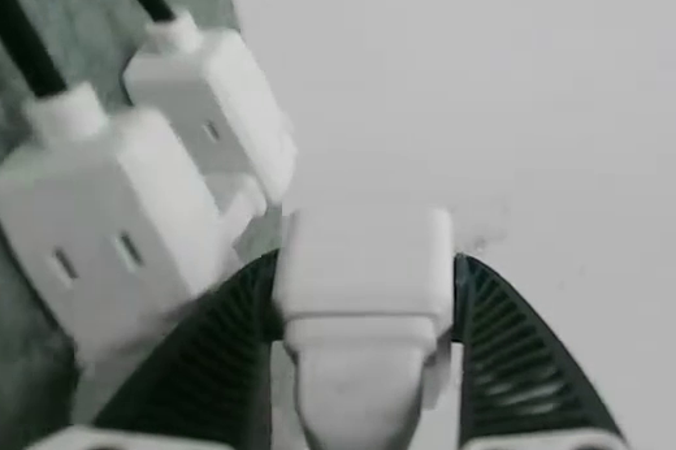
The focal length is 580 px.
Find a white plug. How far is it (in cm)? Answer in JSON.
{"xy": [104, 204], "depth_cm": 9.5}
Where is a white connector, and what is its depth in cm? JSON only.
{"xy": [194, 74], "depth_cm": 13.5}
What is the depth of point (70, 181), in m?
0.093
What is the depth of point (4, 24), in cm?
9.0
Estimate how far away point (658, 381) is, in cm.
29.3
